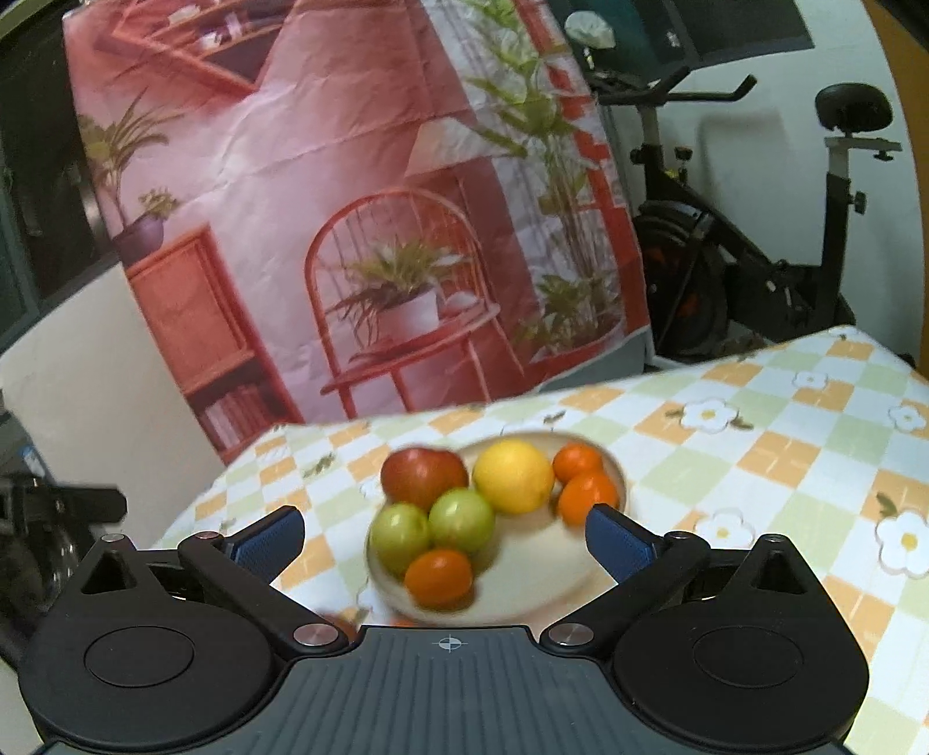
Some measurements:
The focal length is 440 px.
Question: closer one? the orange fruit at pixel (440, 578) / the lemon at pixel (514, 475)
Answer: orange fruit

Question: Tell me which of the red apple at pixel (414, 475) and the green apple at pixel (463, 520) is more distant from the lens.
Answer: red apple

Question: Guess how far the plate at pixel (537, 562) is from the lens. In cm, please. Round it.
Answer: 27

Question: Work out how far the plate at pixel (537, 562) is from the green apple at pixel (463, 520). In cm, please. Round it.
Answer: 6

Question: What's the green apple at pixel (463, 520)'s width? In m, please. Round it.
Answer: 0.04

